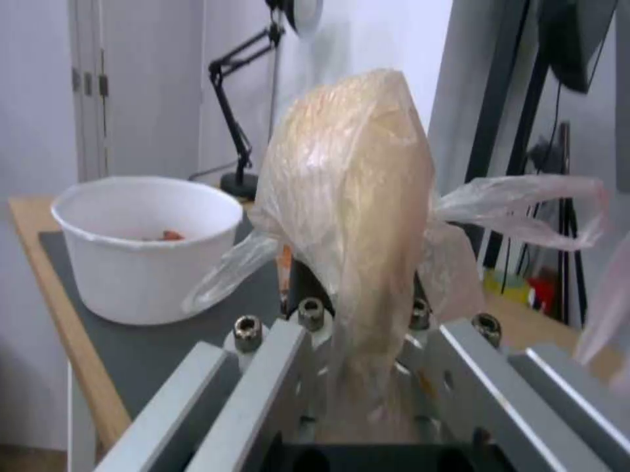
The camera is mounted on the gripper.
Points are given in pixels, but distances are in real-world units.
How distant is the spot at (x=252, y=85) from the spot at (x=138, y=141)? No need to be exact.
418 mm

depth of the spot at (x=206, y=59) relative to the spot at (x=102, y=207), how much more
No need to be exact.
747 mm

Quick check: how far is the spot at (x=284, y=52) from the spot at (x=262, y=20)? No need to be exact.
100 mm

